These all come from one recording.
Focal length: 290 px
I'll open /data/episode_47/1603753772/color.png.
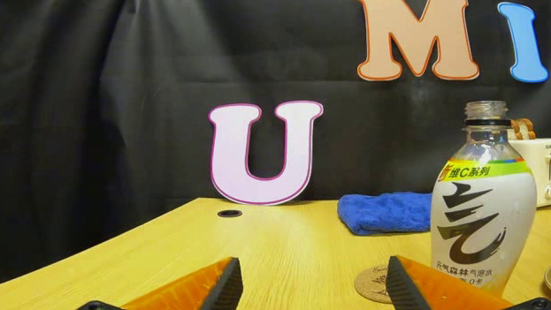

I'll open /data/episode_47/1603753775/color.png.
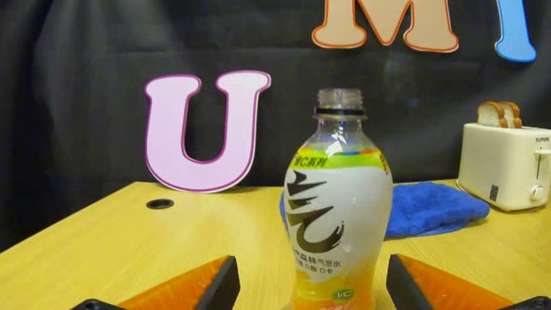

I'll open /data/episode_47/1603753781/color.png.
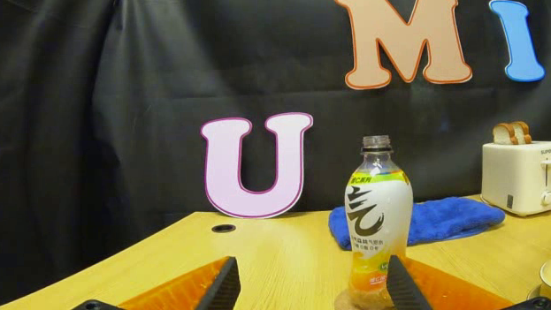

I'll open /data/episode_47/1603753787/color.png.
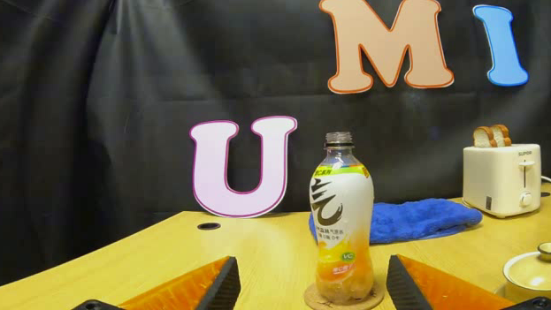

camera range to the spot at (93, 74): 727 mm.
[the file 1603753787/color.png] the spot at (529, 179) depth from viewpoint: 374 mm.
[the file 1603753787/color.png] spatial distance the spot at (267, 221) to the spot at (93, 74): 726 mm.
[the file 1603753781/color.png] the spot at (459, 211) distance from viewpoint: 418 mm.
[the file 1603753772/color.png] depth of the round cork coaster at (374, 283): 259 mm.
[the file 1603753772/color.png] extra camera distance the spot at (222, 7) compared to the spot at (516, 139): 234 mm.
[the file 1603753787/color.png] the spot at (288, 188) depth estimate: 702 mm.
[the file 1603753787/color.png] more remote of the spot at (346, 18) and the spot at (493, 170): The spot at (346, 18).
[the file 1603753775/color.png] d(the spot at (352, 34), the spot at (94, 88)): 611 mm.
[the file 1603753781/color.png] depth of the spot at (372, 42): 613 mm.
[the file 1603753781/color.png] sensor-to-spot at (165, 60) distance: 702 mm.
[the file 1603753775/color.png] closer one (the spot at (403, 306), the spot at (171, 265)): The spot at (403, 306).
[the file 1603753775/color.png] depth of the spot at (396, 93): 549 mm.
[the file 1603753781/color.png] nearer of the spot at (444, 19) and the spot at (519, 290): The spot at (519, 290).
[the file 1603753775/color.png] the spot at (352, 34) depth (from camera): 520 mm.
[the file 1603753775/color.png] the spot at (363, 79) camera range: 546 mm.
